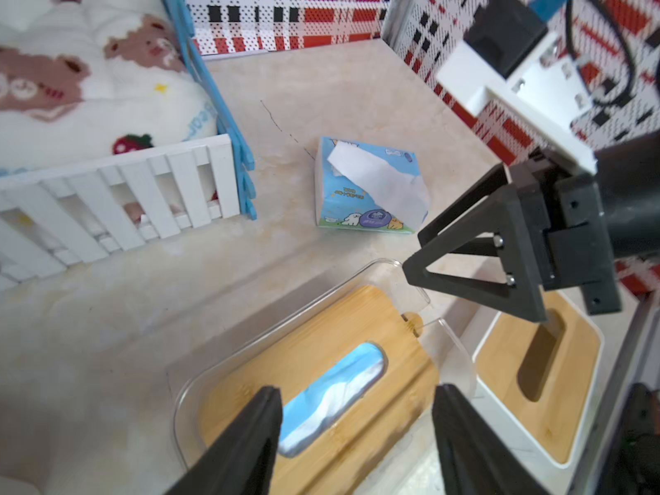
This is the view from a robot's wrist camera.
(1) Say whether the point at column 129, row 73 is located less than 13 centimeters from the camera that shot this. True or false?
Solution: false
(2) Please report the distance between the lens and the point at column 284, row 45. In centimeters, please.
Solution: 54.4 centimeters
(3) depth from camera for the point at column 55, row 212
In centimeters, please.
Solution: 22.3 centimeters
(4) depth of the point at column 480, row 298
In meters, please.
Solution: 0.151 meters
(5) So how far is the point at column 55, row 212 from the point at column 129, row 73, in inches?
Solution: 5.5 inches
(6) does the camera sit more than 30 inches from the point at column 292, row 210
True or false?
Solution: false
